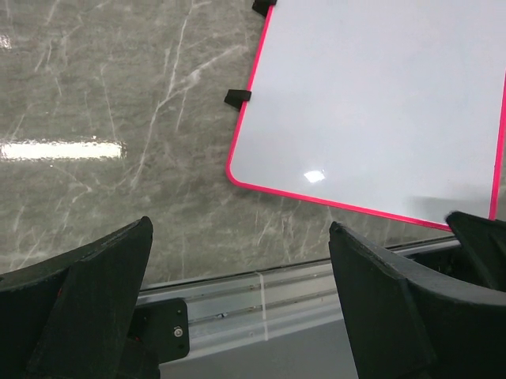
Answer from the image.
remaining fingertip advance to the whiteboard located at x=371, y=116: 22.1cm
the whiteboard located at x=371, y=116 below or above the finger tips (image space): above
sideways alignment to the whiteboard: 14.5cm right
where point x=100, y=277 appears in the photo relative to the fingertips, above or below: below
